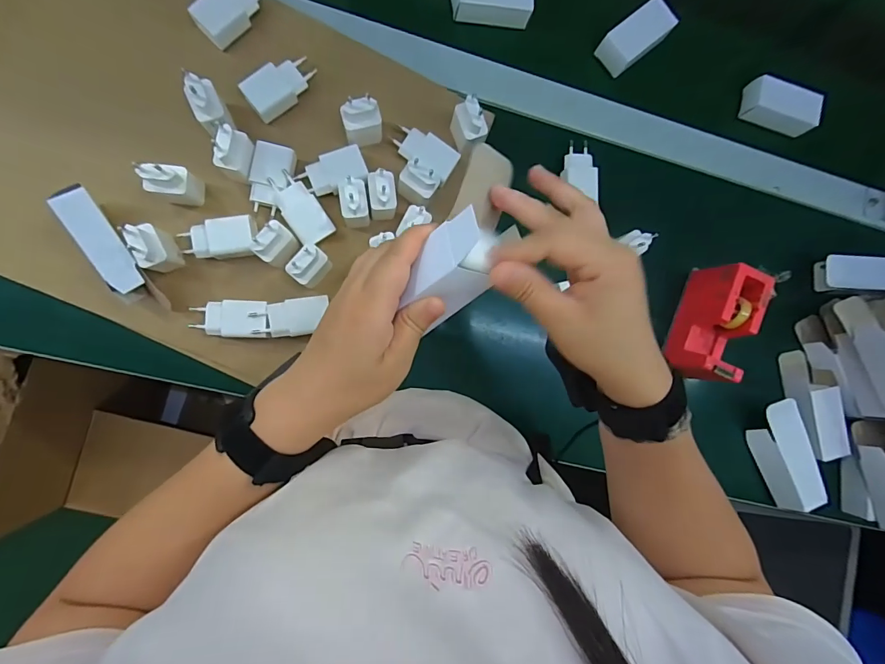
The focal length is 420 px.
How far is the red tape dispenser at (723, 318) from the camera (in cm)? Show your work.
Edges: (741, 262), (696, 379)
Physical size ≈ 14.9 cm
Size in pixels = √((741 − 696)² + (379 − 262)²) = 125 px
Depth = focal length × physical size / size in pixels = 420 × 14.9 / 125 = 50.1 cm
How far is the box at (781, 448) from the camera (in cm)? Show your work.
Edges: (769, 405), (809, 512)
Physical size ≈ 14.5 cm
Size in pixels = √((809 − 769)² + (512 − 405)²) = 114 px
Depth = focal length × physical size / size in pixels = 420 × 14.5 / 114 = 53.4 cm
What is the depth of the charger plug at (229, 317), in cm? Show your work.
Edges: (189, 325), (268, 328)
Physical size ≈ 8.5 cm
Size in pixels = √((268 − 189)² + (328 − 325)²) = 79 px
Depth = focal length × physical size / size in pixels = 420 × 8.5 / 79 = 45.2 cm
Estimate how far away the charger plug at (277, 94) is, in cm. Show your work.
Edges: (246, 100), (306, 57)
Physical size ≈ 8.0 cm
Size in pixels = √((306 − 246)² + (100 − 57)²) = 74 px
Depth = focal length × physical size / size in pixels = 420 × 8.0 / 74 = 45.4 cm
